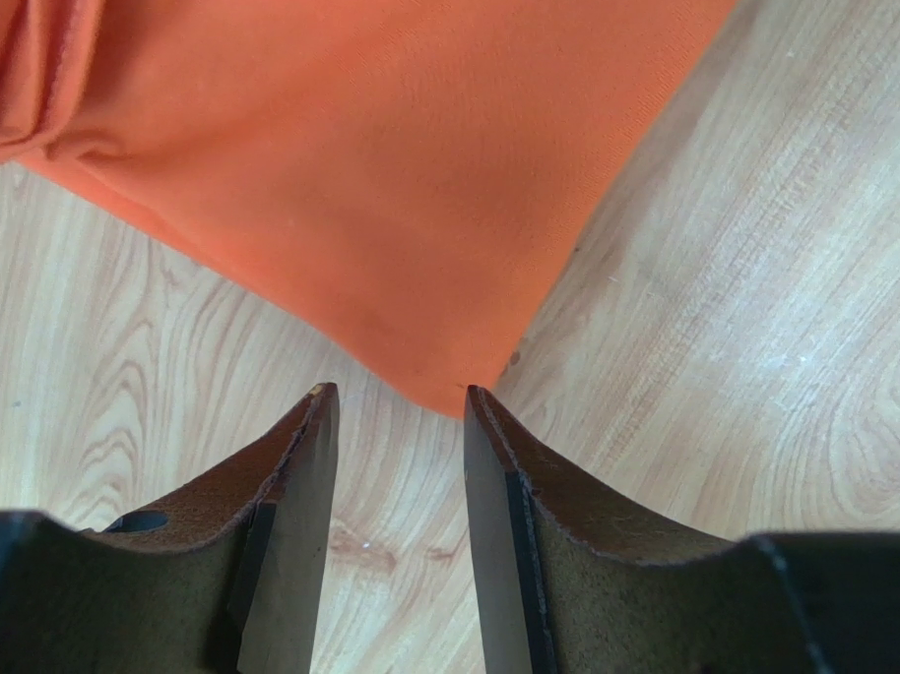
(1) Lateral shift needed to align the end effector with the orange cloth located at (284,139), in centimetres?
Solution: left by 3.2 centimetres
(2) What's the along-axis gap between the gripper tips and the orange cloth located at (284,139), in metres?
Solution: 0.065 metres
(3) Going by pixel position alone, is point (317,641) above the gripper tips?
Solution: no
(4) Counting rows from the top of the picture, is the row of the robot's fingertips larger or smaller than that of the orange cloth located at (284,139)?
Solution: larger
